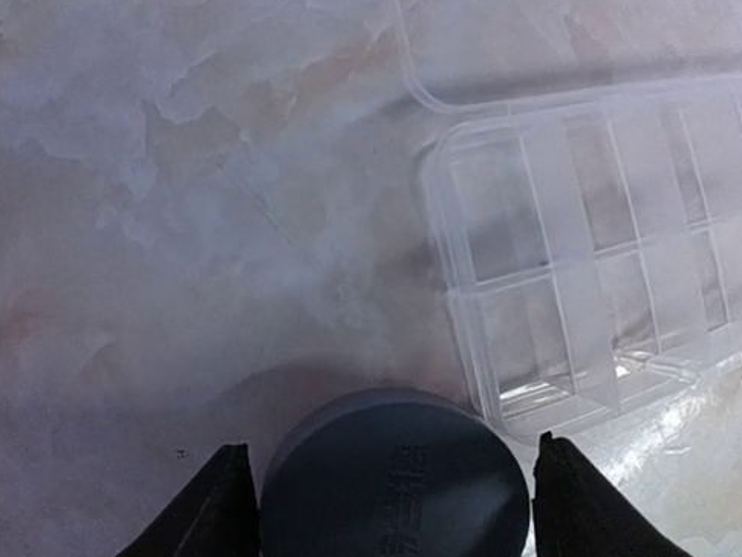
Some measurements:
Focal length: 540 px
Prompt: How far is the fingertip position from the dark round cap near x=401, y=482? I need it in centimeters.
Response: 0.7 centimeters.

